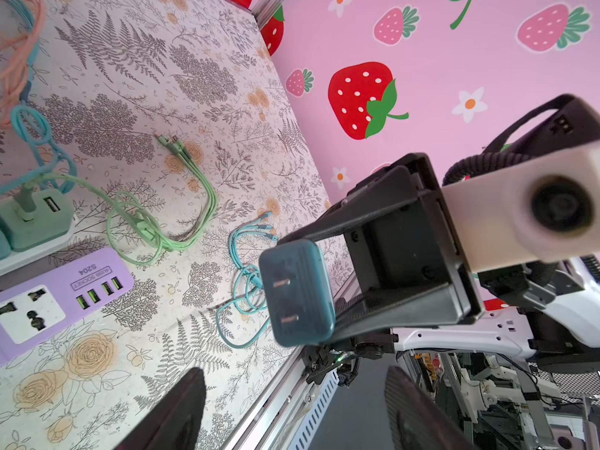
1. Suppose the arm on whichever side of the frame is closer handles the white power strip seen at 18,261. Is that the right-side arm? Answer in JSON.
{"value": "no"}
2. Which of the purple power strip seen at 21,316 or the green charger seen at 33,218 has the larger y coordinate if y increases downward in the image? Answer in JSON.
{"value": "the purple power strip"}
